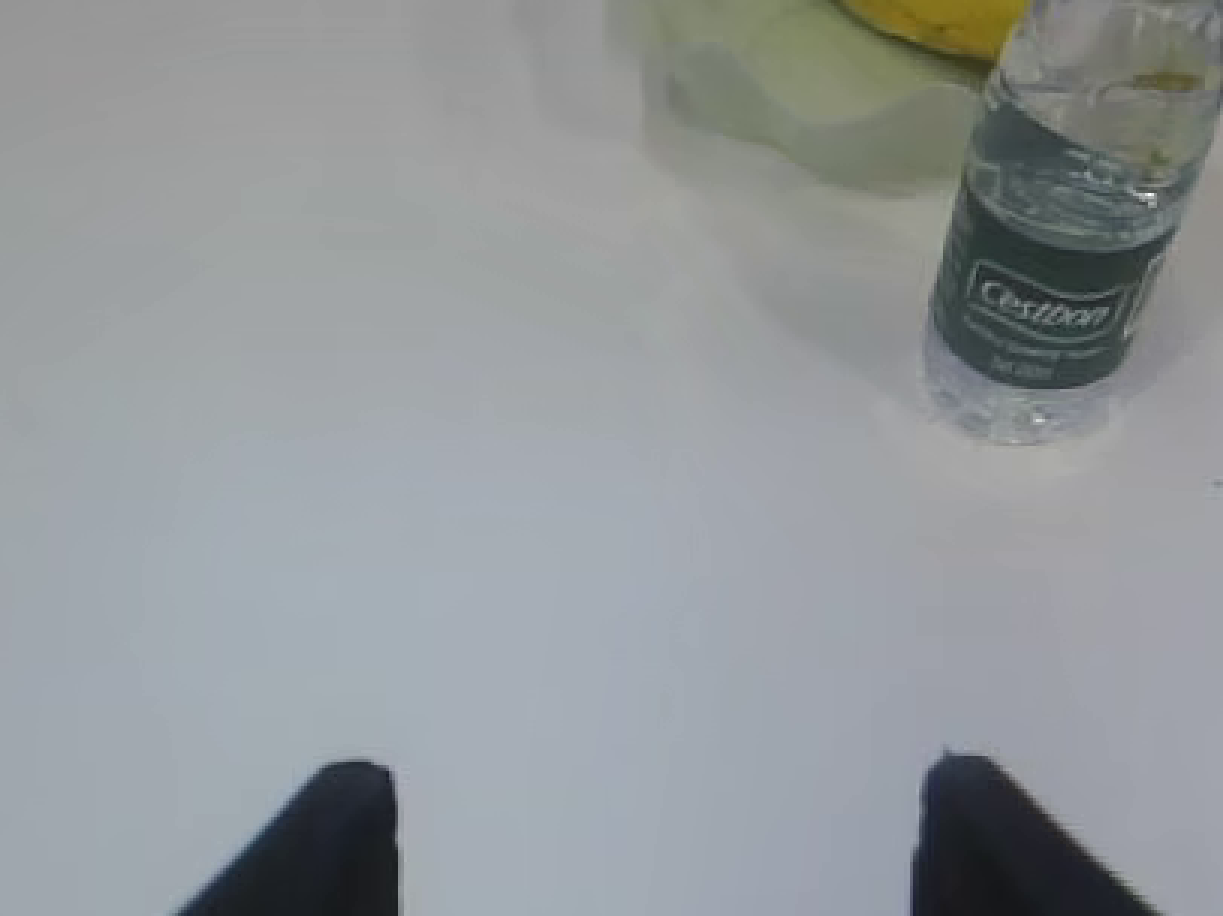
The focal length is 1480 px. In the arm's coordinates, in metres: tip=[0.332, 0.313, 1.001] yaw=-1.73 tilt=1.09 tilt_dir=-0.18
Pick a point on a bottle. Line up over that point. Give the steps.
Bottle: pixel (1070, 167)
Where the gripper would land: below the image
Gap right in the image ≈ 0.114 m
Gap up in the image ≈ 0.254 m
Image right, in the arm's axes = (cos(yaw), sin(yaw)) = (cos(-1.73), sin(-1.73)) = (-0.159, -0.987)
Image up, in the arm's axes = (-sin(yaw), cos(yaw)) = (0.987, -0.159)
Move = gap right × image right + gap up × image up = 0.114 × (-0.159, -0.987) + 0.254 × (0.987, -0.159) = (0.233, -0.153) m
Goal = tip + move = (0.332, 0.313) + (0.233, -0.153) = (0.565, 0.160) m
Length of the move = √(0.233² + (-0.153)²) = 0.279 m
Lined up before the move (within 0.02 m)? 0.279 ≥ 0.02, so no
